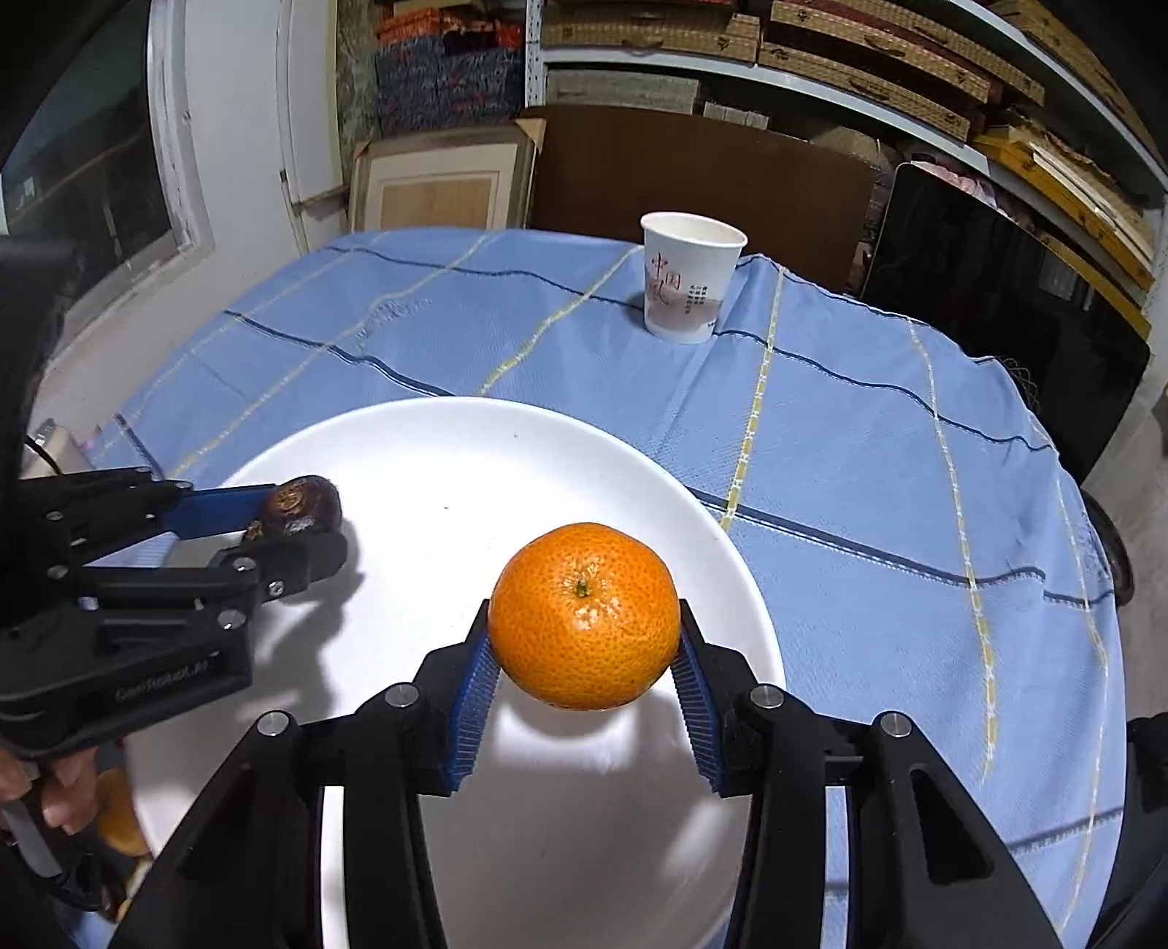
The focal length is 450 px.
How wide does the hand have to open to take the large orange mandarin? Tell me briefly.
Looks like 4.3 cm.

